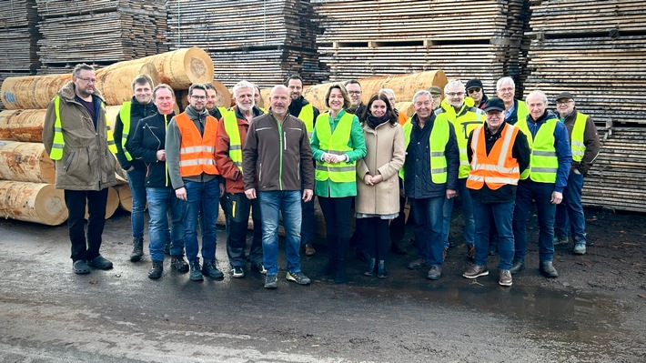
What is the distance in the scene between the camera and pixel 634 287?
593cm

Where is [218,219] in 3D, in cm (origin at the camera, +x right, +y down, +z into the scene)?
(-159, 58, 851)

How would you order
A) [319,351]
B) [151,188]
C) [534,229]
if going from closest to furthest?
[319,351]
[151,188]
[534,229]

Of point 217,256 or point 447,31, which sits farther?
point 447,31

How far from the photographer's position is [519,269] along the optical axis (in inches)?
252

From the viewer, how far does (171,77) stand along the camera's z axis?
8.95 metres

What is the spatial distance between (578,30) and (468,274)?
5182 mm

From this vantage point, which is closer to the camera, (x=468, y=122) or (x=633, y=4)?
(x=468, y=122)

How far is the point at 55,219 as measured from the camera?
8859mm

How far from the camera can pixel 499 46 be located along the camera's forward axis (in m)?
9.67

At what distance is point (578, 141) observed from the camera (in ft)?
23.7

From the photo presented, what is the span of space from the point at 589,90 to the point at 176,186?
6.87 m

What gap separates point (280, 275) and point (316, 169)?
50.7 inches

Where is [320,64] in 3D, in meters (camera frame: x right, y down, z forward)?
(-0.05, -2.64, 12.57)

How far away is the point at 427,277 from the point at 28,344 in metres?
3.98

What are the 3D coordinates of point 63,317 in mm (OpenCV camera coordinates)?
(-2431, 1269, 5223)

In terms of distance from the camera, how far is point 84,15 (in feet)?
45.5

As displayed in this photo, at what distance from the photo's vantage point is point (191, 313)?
5.25 meters

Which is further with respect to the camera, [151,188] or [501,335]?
[151,188]

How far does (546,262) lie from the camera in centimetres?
632

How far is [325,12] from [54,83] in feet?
17.3

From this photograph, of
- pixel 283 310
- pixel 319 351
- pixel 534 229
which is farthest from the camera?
pixel 534 229

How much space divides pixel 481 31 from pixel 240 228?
5868mm
